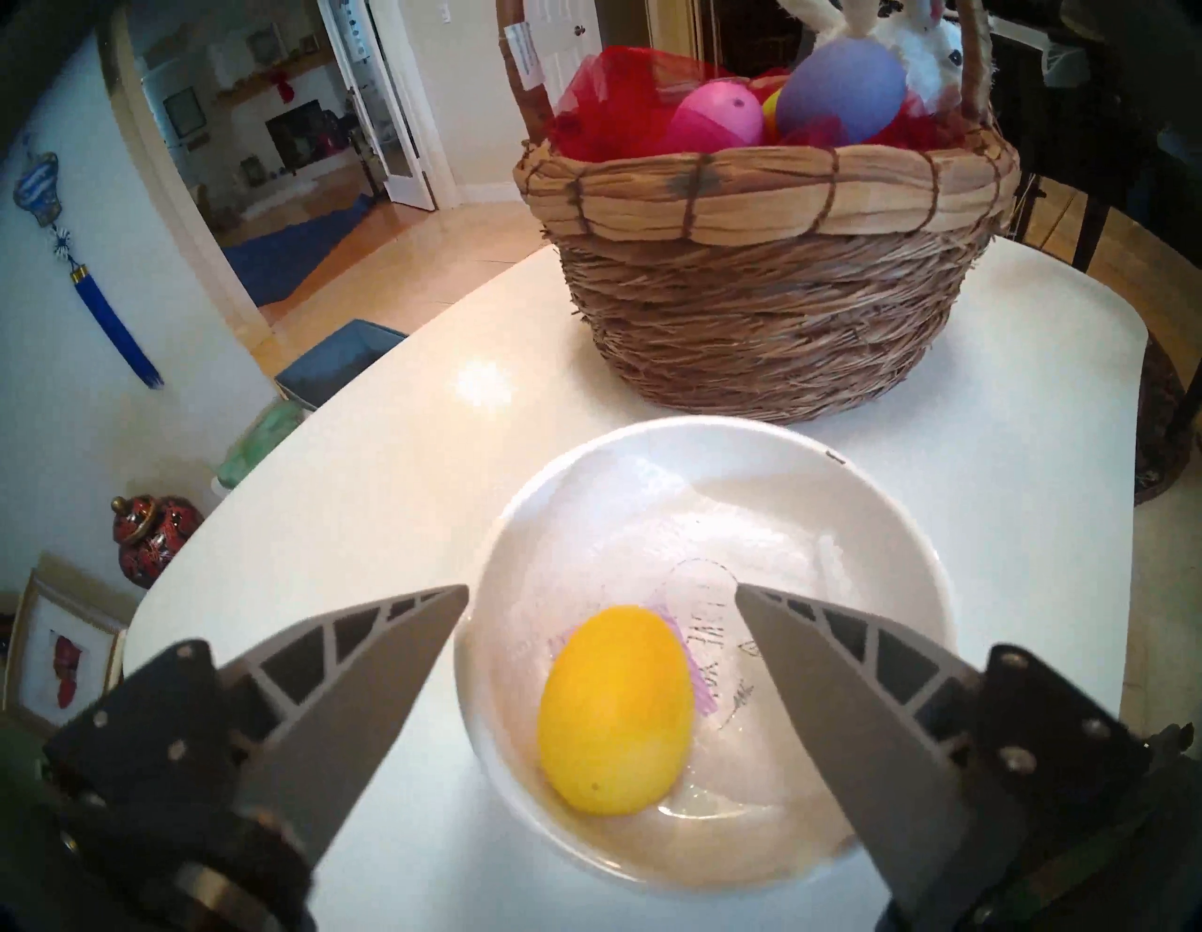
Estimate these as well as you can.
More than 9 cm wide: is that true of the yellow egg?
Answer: No.
